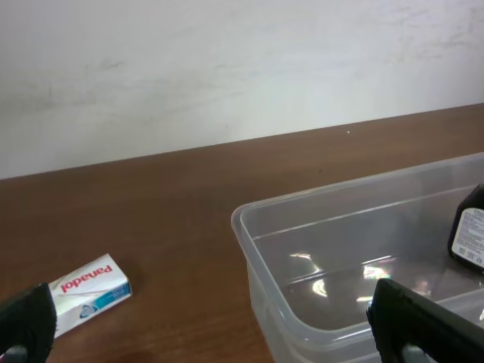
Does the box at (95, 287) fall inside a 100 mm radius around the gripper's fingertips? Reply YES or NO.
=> NO.
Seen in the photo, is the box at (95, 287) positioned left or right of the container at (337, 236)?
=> left
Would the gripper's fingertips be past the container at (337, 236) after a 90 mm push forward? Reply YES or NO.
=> NO.
